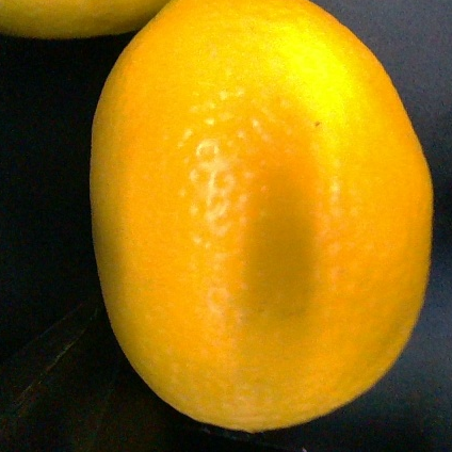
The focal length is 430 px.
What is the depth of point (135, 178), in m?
0.063
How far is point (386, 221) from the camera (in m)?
0.064
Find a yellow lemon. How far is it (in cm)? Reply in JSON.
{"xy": [261, 193], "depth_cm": 6.0}
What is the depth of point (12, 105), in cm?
12.0
